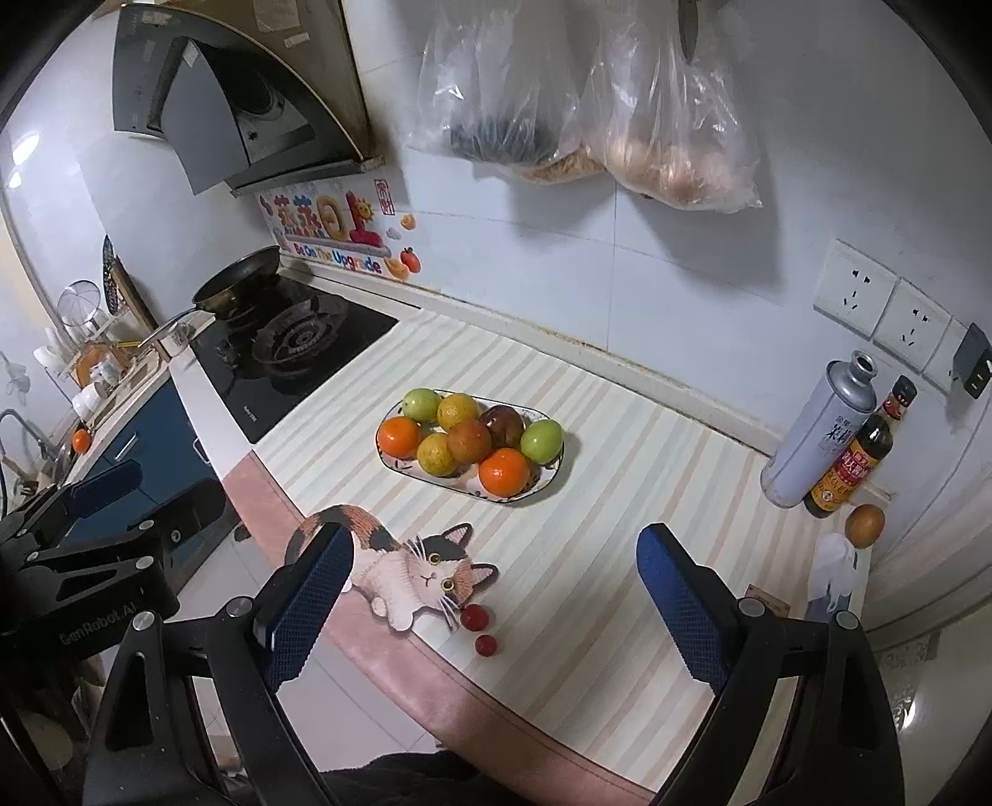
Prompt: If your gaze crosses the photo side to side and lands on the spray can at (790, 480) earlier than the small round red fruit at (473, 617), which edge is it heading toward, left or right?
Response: left

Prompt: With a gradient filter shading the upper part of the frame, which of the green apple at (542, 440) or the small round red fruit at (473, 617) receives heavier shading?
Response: the green apple

